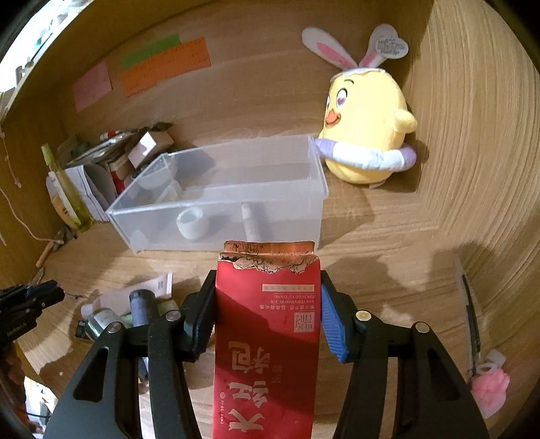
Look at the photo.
Q: What's the distance to the yellow plush chick seen at (365, 132) from the camera position? Roughly is fine.
A: 8 in
Q: the depth at the spot at pixel (98, 312)? Roughly is fine.
A: 5 in
Q: dist the yellow plush chick seen at (365, 132) to the spot at pixel (98, 312)? Roughly is fine.
A: 13 in
Q: The spot at pixel (227, 277) — depth? Roughly is fine.
A: 4 in
Q: distance the spot at pixel (371, 278) and the spot at pixel (167, 96)
Roughly is fine.
A: 18 in
Q: The spot at pixel (167, 96) vs the spot at pixel (427, 142), which is nearer the lens?
A: The spot at pixel (427, 142)
Q: Which is the closer of the two, the spot at pixel (426, 332) or the spot at pixel (371, 278)?
A: The spot at pixel (426, 332)
